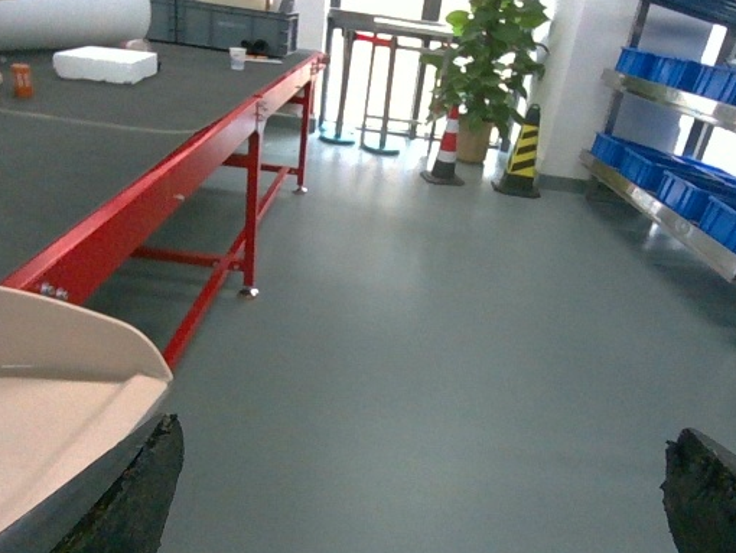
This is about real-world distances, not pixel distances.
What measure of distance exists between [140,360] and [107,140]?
1.163m

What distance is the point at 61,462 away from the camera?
265 mm

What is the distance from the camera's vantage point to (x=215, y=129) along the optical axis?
5.129 feet

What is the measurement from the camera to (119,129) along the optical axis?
4.673 feet

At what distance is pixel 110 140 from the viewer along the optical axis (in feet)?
4.345

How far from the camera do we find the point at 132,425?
28.7 cm

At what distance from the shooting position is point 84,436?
278mm

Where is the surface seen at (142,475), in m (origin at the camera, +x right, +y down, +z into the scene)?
(-0.032, 0.028, 0.082)

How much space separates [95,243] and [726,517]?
3.147ft

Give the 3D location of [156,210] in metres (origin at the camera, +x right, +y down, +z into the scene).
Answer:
(-0.418, -0.132, 1.147)

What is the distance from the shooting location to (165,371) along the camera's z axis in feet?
1.065

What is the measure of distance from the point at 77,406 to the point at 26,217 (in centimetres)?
74.8

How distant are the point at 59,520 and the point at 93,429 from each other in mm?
236

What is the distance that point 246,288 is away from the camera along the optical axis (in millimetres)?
2403

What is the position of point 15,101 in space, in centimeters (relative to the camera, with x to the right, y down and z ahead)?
(-92.6, -46.0, 151.9)

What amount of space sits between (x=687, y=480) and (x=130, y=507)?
0.081m

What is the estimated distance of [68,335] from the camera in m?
0.315

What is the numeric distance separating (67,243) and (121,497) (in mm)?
881
